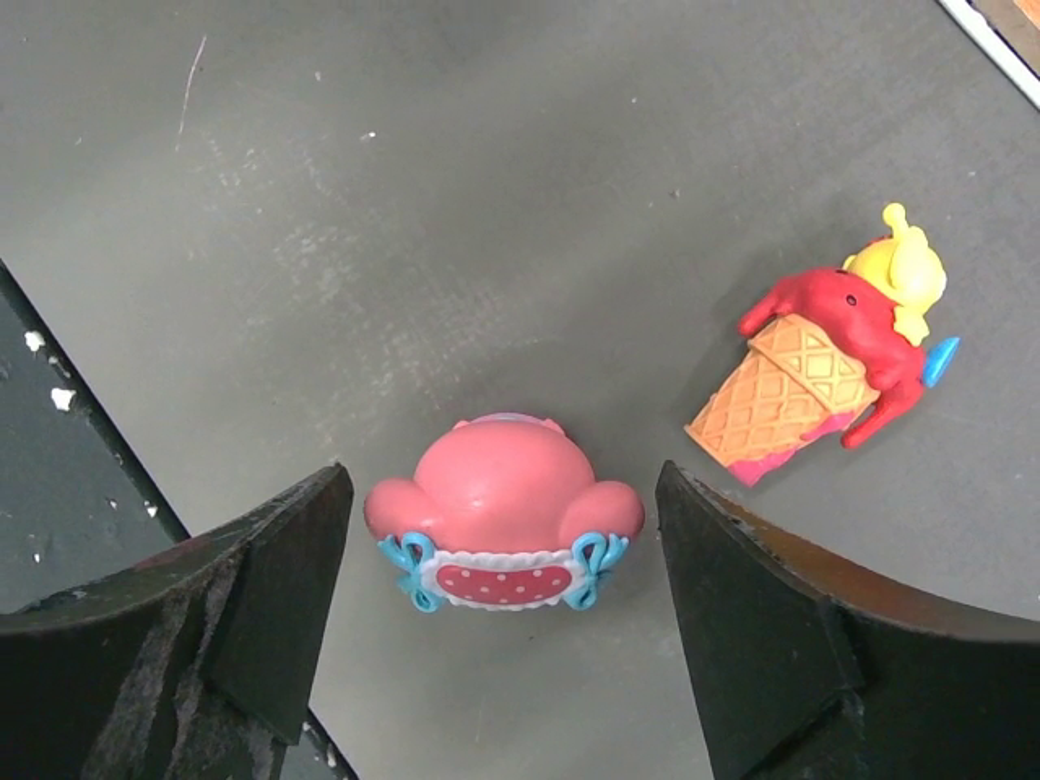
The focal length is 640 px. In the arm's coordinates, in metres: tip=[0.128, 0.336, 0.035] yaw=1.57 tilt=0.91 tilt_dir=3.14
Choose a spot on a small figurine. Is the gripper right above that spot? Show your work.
Small figurine: at (504, 520)
Going straight down, the gripper lands at: (503, 481)
Gap right in the picture ≈ 0.000 m
Gap up in the picture ≈ -0.004 m
Picture right, in the arm's axes = (cos(yaw), sin(yaw)) = (cos(1.57), sin(1.57)) = (0.001, 1.000)
Picture up, in the arm's axes = (-sin(yaw), cos(yaw)) = (-1.000, 0.001)
Move = gap right · picture right + gap up · picture up = 0.000 · (0.001, 1.000) + (-0.004) · (-1.000, 0.001) = (0.004, 0.000) m
Goal = tip + move = (0.128, 0.336) + (0.004, 0.000) = (0.132, 0.336) m
Distance to move = √(0.004² + 0.000²) = 0.004 m
Lined up (within 0.02 m)? 0.004 < 0.02, so yes
